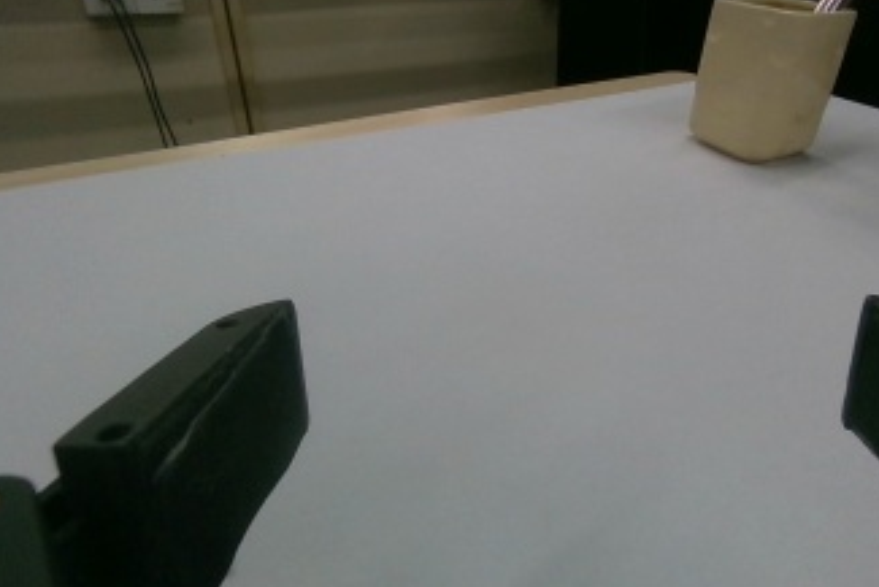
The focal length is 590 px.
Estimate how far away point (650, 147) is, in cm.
46.8
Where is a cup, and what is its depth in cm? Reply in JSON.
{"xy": [772, 44], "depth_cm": 40.3}
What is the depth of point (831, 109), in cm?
58.7
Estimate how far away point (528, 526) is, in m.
0.18
